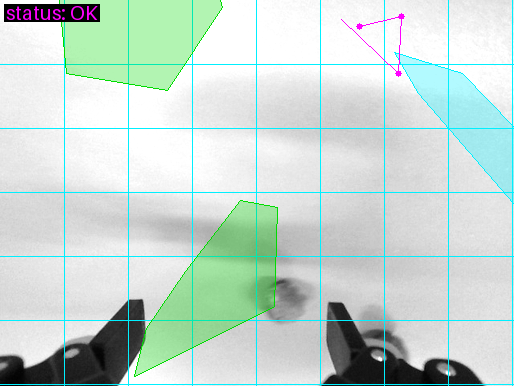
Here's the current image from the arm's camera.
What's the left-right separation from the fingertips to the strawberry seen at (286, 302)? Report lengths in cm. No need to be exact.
3 centimeters right
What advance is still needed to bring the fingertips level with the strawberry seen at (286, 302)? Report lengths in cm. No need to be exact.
6 centimeters
